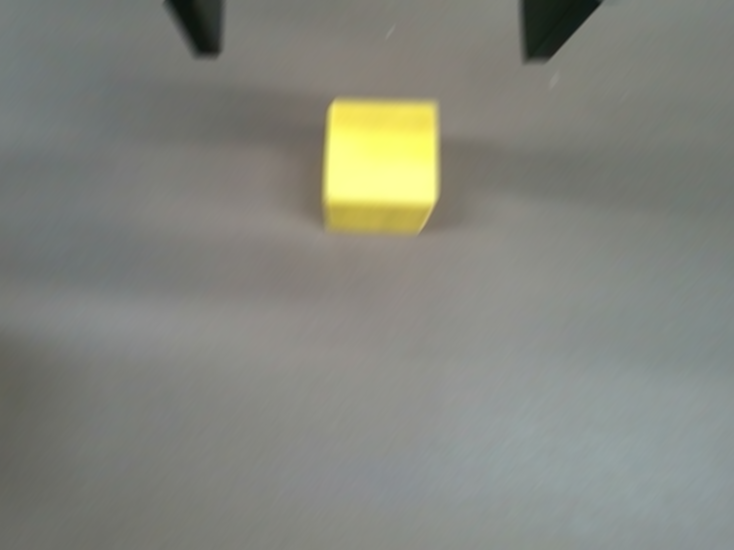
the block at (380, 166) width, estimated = 51 millimeters.
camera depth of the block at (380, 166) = 229 millimeters.
